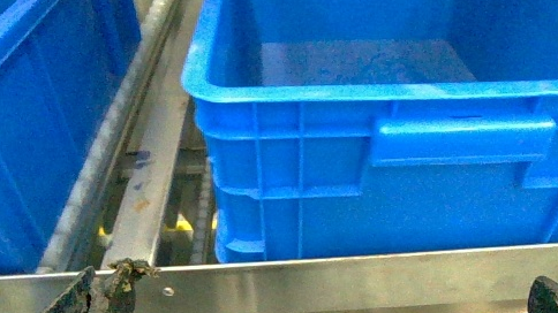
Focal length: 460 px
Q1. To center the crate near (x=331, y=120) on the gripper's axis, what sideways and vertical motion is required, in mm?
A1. right 14 mm, then down 35 mm

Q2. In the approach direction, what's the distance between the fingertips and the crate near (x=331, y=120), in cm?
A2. 18.1 cm

